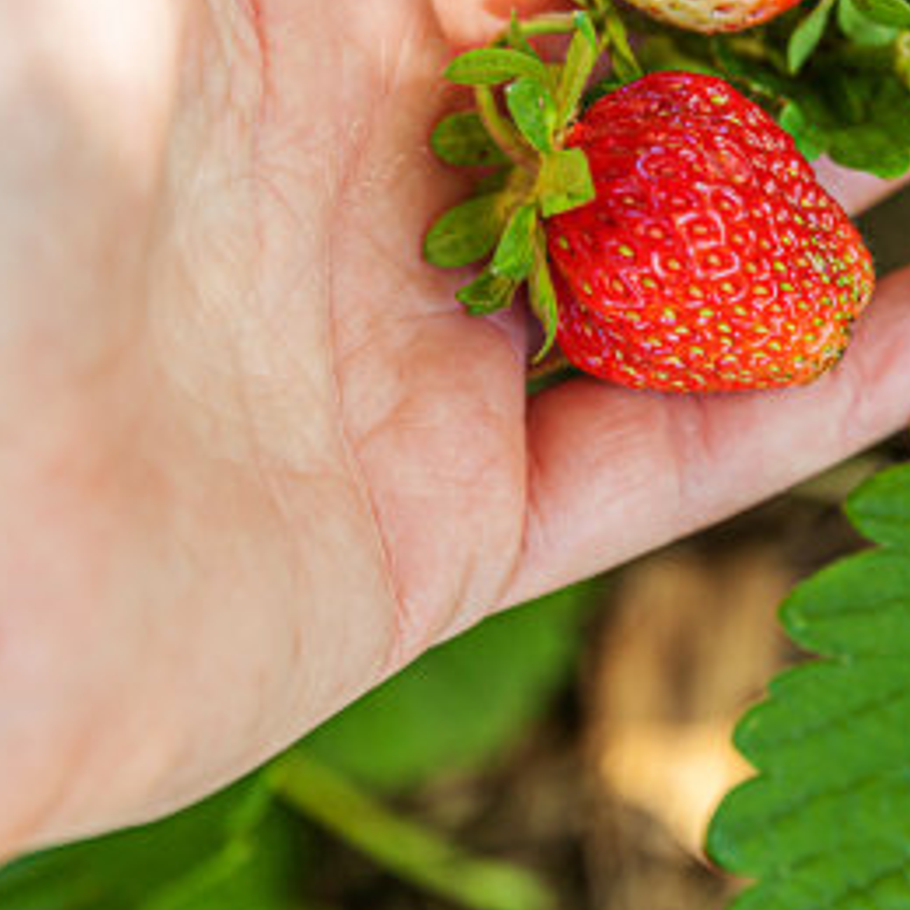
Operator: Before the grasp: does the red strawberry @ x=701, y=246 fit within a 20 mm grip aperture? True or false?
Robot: False
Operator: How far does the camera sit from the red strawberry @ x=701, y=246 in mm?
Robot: Around 242 mm
